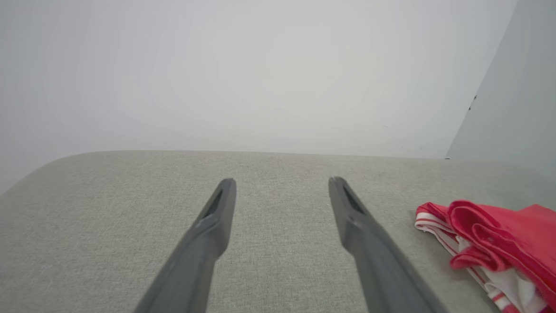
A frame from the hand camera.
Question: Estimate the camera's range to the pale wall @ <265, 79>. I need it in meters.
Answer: About 0.564 metres

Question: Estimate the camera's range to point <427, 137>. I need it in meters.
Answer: About 0.748 metres

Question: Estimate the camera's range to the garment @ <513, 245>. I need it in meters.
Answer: About 0.202 metres

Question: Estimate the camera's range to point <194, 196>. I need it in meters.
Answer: About 0.323 metres

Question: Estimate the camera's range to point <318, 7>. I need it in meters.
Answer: About 0.484 metres

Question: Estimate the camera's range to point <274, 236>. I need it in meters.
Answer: About 0.268 metres

